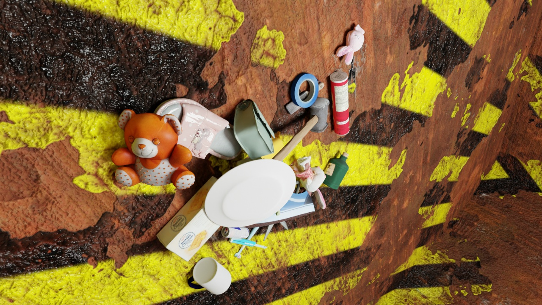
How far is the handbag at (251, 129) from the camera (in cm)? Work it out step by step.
Edges: (239, 102), (271, 153)
Actual size across the line of sight ≈ 14.8 cm
Apparent size = √((271 - 239)² + (153 - 102)²) = 60 px
Focal length ≈ 390 px
Depth = focal length × actual size / apparent size = 390 × 14.8 / 60 = 96.2 cm
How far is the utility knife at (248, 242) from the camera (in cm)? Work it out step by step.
Edges: (229, 239), (266, 246)
Actual size across the line of sight ≈ 11.9 cm
Apparent size = √((266 - 229)² + (246 - 239)²) = 38 px
Depth = focal length × actual size / apparent size = 390 × 11.9 / 38 = 122.1 cm
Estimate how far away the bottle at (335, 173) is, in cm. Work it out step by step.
Edges: (345, 152), (327, 186)
Actual size across the line of sight ≈ 13.5 cm
Apparent size = √((345 - 327)² + (186 - 152)²) = 38 px
Depth = focal length × actual size / apparent size = 390 × 13.5 / 38 = 138.6 cm
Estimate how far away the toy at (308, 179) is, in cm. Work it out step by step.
Edges: (290, 165), (325, 206)
Actual size across the line of sight ≈ 17.3 cm
Apparent size = √((325 - 290)² + (206 - 165)²) = 54 px
Depth = focal length × actual size / apparent size = 390 × 17.3 / 54 = 124.9 cm
